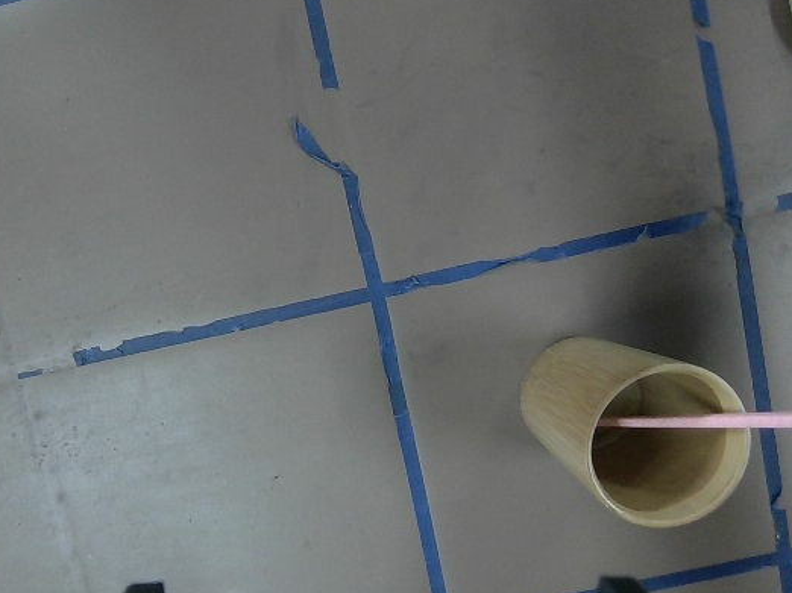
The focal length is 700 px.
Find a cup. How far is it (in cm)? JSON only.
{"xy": [660, 478], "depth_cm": 39.0}
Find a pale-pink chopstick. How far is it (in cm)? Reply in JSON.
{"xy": [732, 420], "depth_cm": 34.0}
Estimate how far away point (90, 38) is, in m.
0.45
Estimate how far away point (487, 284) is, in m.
0.46
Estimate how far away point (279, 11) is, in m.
0.45
